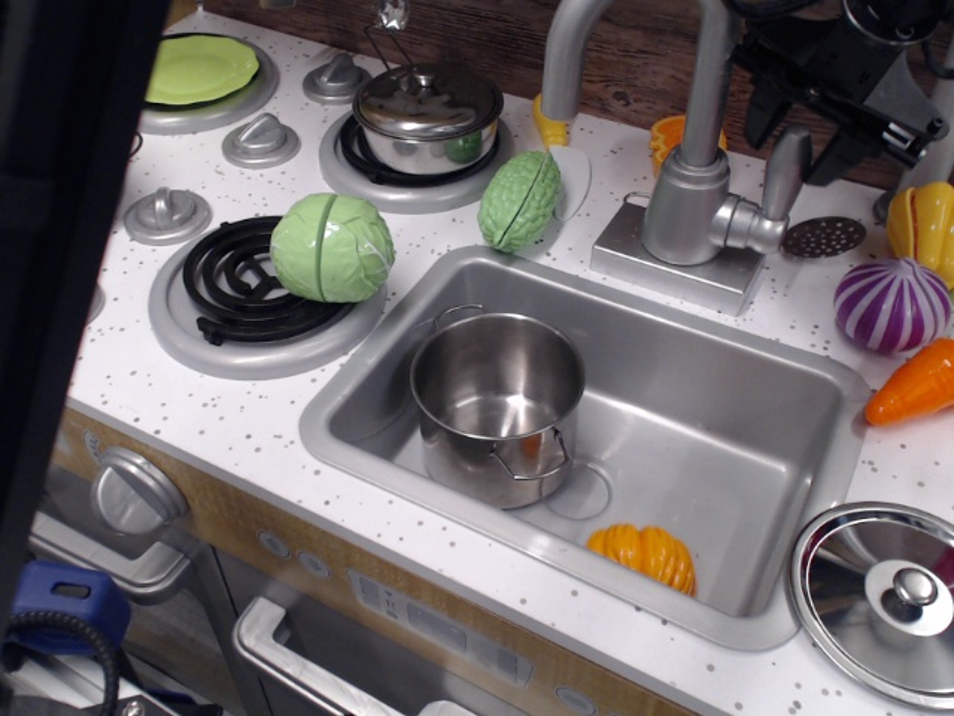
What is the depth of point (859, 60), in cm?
38.8
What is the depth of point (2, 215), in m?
0.130
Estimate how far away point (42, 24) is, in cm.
12.0
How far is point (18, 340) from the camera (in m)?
0.143
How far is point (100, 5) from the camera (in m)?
0.124
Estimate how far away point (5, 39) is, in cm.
11.9
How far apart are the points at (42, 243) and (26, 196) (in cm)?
0.9
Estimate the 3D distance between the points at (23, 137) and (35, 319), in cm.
3.1
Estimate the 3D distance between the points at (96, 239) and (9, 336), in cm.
2.0
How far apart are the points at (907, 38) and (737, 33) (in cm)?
9.0
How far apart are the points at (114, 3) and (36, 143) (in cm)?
2.2
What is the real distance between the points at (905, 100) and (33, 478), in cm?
39.0
